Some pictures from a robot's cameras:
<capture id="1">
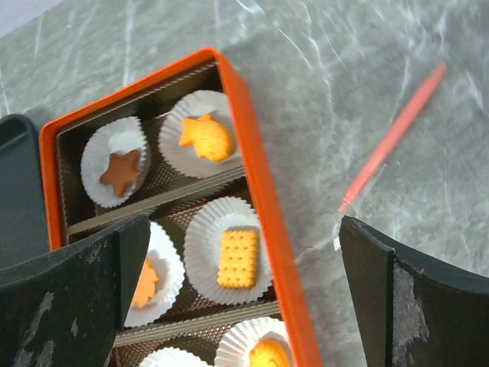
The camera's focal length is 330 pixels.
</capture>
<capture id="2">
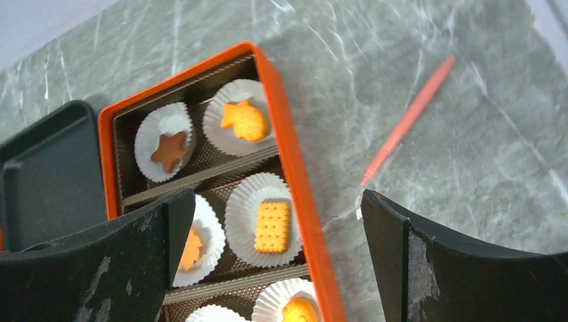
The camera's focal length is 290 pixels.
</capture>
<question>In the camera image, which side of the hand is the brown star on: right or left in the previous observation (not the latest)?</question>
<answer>left</answer>
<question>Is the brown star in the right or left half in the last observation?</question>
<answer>left</answer>
